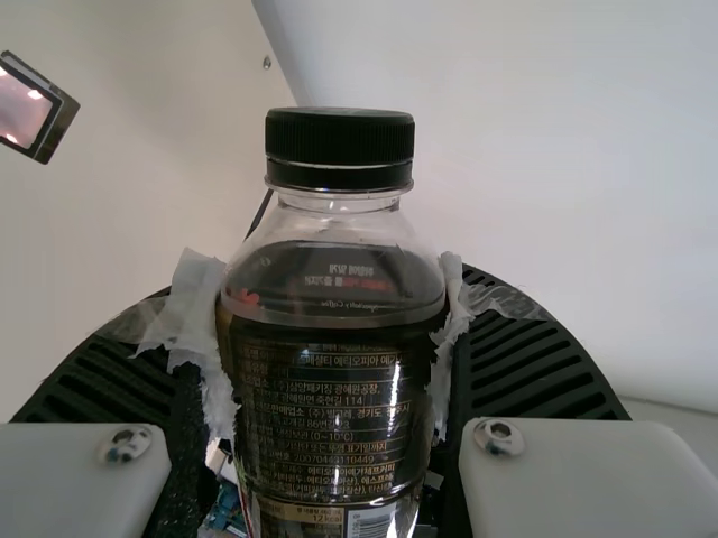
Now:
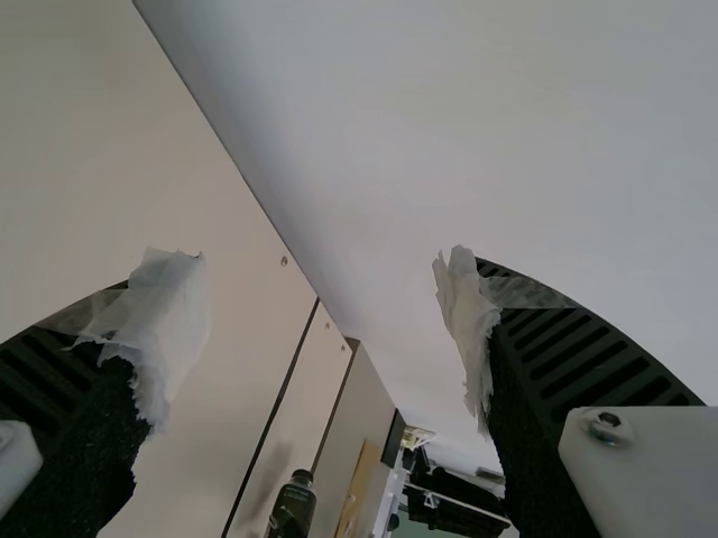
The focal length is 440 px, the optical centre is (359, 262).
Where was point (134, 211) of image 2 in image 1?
out of view
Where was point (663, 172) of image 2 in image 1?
out of view
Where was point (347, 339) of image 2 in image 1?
hidden
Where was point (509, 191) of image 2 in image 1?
out of view
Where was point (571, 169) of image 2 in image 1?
out of view
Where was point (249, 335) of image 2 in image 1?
[214, 136]
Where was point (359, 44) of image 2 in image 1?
out of view
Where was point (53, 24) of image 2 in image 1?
out of view
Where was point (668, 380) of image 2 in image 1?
on the gripper
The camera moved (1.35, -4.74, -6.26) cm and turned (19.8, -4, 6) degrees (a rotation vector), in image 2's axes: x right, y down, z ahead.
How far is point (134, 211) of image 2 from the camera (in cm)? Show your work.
Match in image 1: out of view, so can't triangulate
Depth by eye ~ 36.0 cm
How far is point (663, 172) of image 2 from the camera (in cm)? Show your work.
Match in image 1: out of view, so can't triangulate
Depth by eye ~ 37.7 cm
